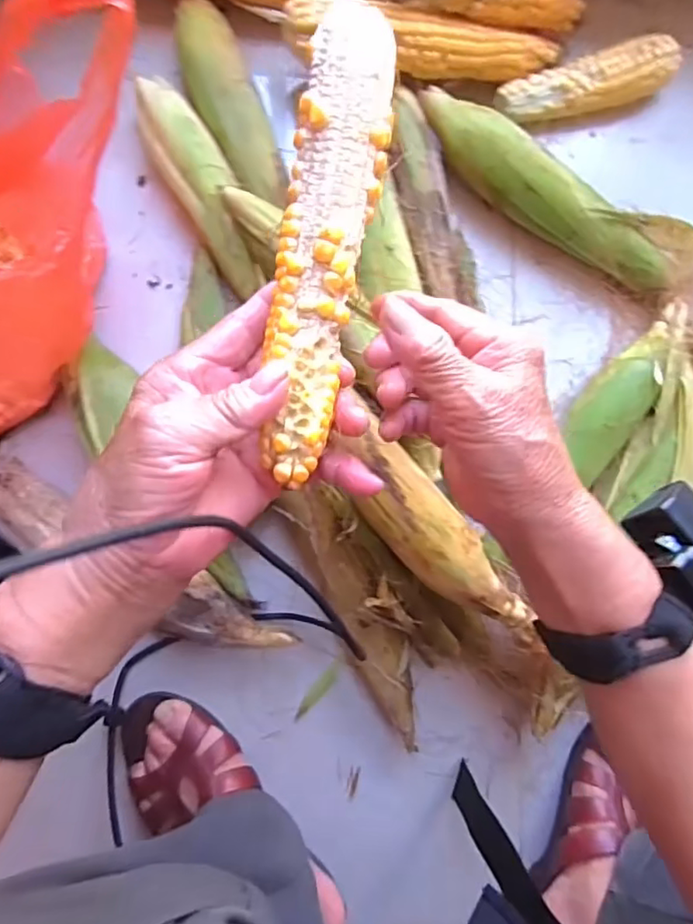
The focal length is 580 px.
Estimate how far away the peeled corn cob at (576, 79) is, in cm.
48.3
